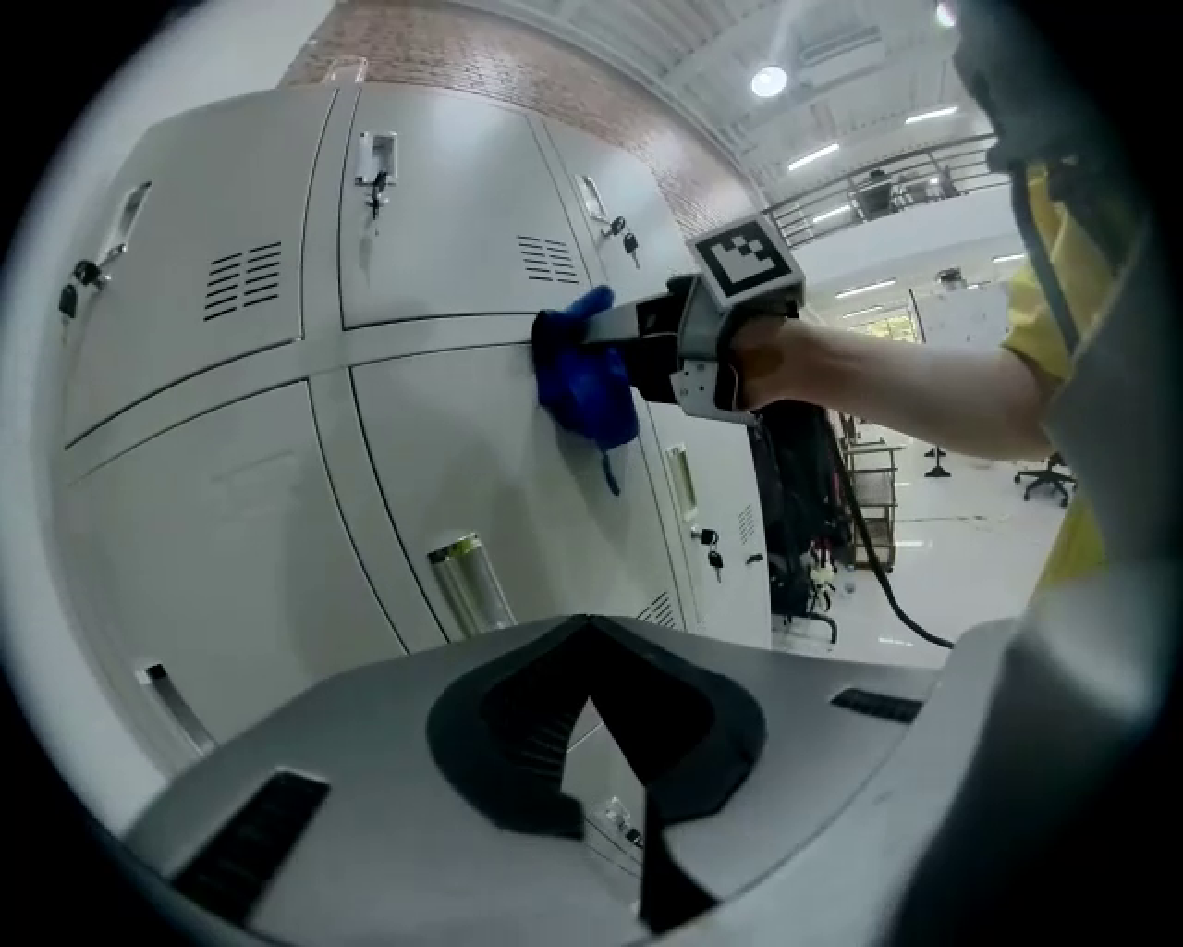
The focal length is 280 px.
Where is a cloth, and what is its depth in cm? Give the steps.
Position in the image: (585, 389)
Edge pixels: (541, 403), (630, 386)
Size in the image = sqrt((630 - 541)**2 + (403 - 386)**2) = 91 px
Actual size ~ 8.6 cm
Depth = focal length * actual size / size in the image = 280 * 8.6 / 91 = 26.5 cm
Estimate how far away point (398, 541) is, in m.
0.173
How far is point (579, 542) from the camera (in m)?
0.265
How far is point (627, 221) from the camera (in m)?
0.352
